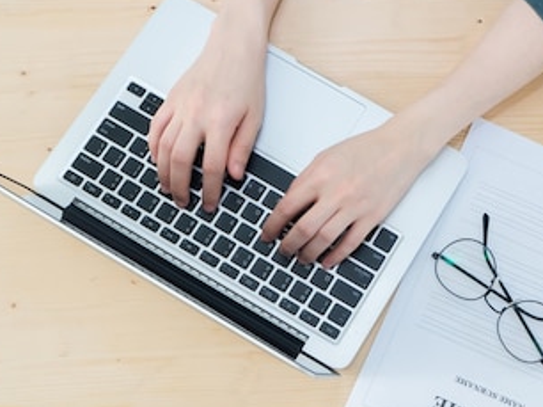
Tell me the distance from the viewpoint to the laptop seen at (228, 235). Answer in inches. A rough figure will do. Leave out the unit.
37

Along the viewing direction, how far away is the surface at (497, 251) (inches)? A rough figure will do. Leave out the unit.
38

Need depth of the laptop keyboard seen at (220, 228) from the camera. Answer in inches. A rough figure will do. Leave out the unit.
37

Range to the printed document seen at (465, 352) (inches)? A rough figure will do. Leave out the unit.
37

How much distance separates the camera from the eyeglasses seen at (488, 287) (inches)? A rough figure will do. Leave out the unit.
38

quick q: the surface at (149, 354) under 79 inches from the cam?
yep

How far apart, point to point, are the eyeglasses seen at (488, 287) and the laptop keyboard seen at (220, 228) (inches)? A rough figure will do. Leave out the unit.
9

